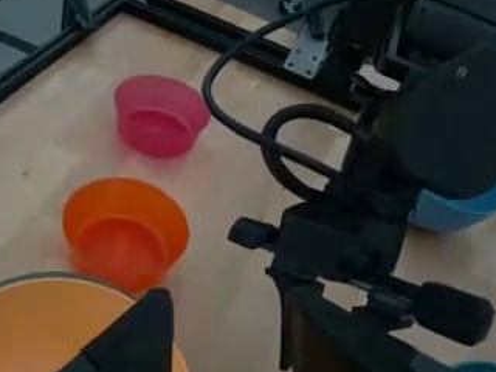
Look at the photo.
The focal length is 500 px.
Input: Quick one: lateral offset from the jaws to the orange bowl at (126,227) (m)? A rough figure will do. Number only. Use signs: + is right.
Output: -0.08
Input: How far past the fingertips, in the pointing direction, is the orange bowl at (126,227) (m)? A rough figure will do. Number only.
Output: 0.39
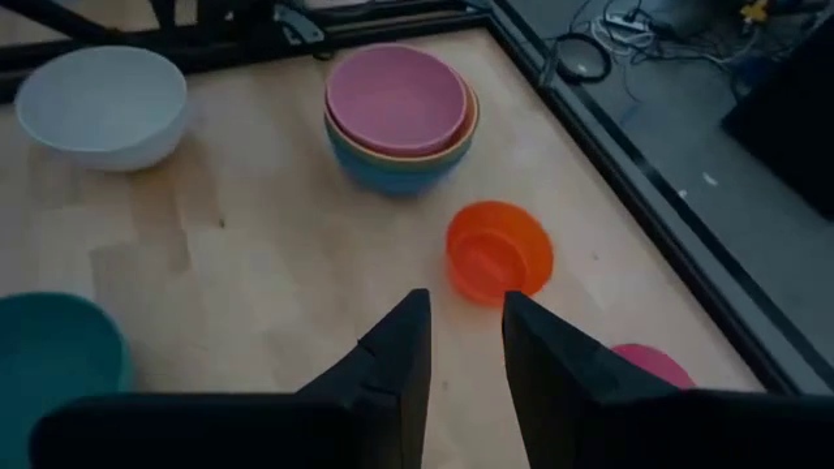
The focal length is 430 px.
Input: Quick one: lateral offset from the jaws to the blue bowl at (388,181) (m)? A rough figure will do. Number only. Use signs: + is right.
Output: -0.04
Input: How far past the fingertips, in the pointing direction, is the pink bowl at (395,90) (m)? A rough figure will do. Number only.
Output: 0.41
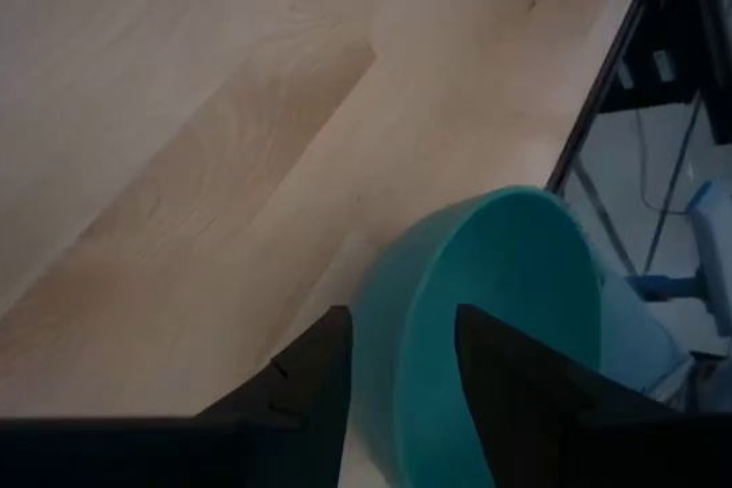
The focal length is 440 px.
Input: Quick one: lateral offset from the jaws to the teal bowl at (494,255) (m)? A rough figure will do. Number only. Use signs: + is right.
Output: 0.06
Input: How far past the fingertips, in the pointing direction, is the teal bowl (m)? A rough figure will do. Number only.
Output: 0.14
